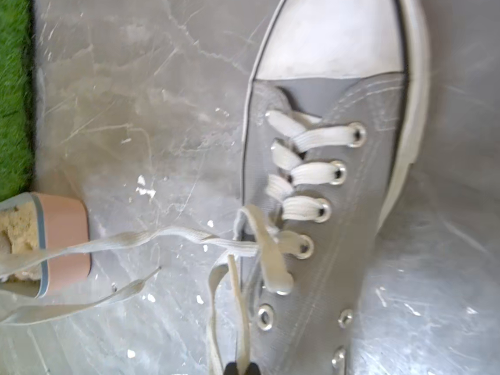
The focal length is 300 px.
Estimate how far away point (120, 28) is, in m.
0.266
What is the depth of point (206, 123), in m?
0.219
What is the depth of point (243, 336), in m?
0.097
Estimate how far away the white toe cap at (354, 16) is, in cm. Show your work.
Real size ≈ 5.6 cm
Edge pixels: (274, 18), (398, 15)
Size in pixels = √((398 − 274)² + (18 − 15)²) = 124 px
Distance from the camera = focal length × real size / size in pixels = 300 × 5.6 / 124 = 13.5 cm
